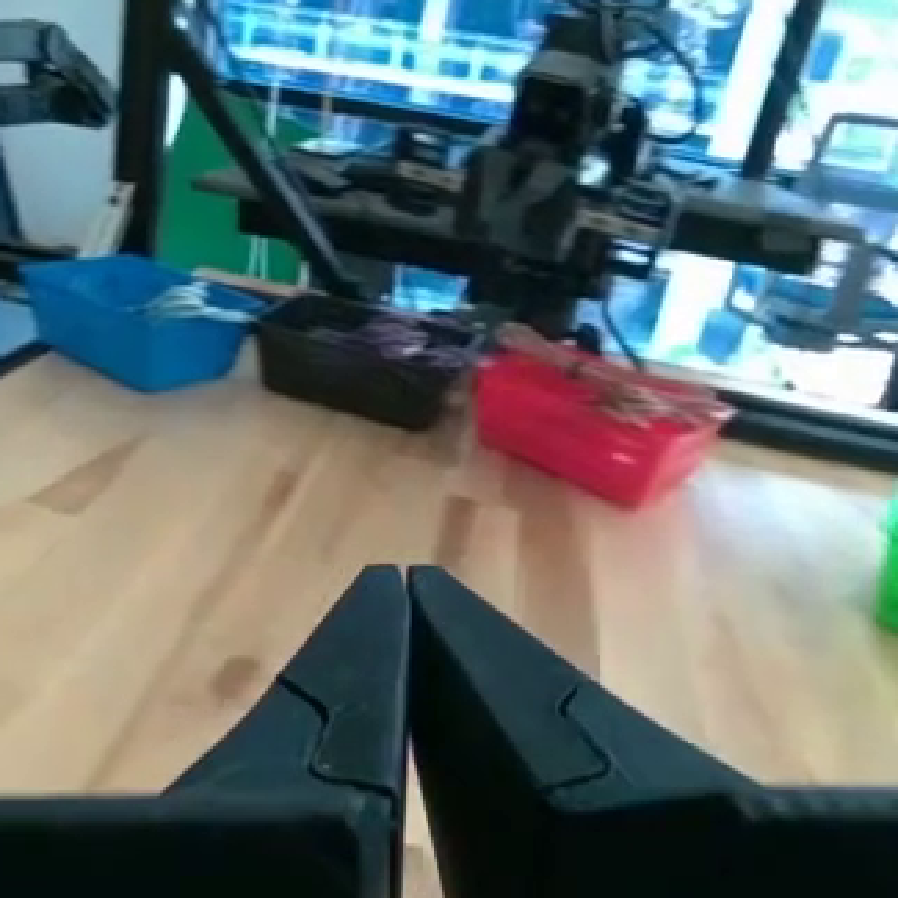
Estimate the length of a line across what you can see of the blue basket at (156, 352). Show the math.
Physical size ~ 17.1 cm
Edges: (31, 268), (231, 368)
Apparent size = sqrt((231 - 31)**2 + (368 - 268)**2) = 224 px
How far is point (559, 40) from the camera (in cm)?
58.5
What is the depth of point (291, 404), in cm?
65.0
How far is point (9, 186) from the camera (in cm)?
309.2
